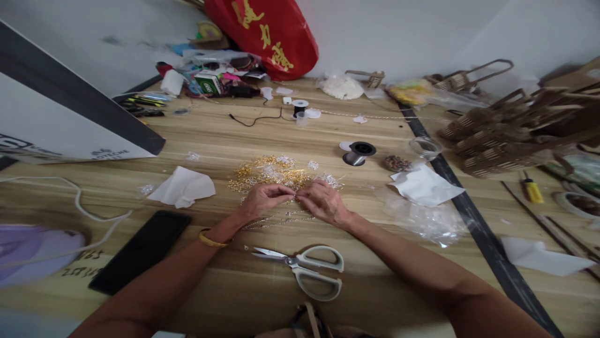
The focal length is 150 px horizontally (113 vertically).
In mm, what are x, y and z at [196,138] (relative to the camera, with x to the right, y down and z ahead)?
(-310, -142, 462)

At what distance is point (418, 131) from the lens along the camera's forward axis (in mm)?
524

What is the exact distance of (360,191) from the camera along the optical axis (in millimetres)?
370

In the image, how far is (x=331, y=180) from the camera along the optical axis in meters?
0.39

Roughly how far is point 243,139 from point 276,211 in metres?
0.32

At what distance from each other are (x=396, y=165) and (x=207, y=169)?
0.51 m

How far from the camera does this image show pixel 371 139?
0.49 meters

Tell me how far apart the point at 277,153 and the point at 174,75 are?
631mm

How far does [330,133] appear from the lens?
20.02 inches

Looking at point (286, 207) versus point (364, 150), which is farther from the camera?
point (364, 150)

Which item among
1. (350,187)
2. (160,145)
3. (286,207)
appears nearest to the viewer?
(286,207)

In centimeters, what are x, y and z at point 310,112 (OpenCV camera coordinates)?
(6.2, -30.4, 56.3)

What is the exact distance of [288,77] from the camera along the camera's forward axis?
2.370 ft

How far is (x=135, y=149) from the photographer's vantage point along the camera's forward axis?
1.235 feet

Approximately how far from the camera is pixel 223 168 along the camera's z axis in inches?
15.56

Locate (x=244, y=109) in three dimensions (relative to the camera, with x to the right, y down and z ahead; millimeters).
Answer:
(-194, -322, 566)

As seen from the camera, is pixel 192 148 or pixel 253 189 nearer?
pixel 253 189

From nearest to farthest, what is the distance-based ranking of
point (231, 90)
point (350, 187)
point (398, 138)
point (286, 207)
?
1. point (286, 207)
2. point (350, 187)
3. point (398, 138)
4. point (231, 90)

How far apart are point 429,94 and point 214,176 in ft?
3.01

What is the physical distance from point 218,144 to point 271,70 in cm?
58.3

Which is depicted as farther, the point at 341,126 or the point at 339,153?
the point at 341,126

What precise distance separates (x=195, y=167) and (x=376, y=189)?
49.0cm

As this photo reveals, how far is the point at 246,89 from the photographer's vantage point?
57.9 centimetres
